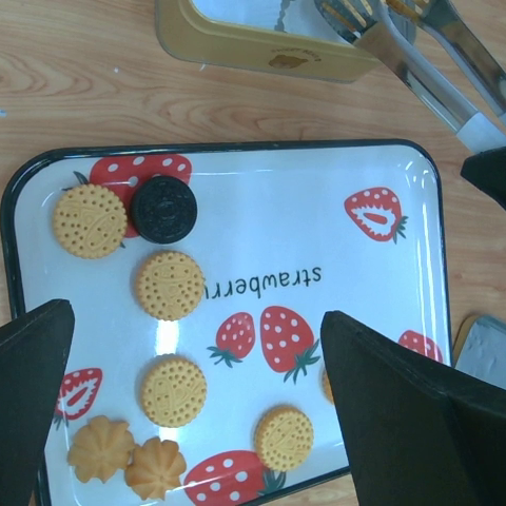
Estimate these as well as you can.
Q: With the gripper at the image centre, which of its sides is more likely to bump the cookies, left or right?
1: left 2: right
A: 1
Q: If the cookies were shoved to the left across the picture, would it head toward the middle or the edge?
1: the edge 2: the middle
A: 1
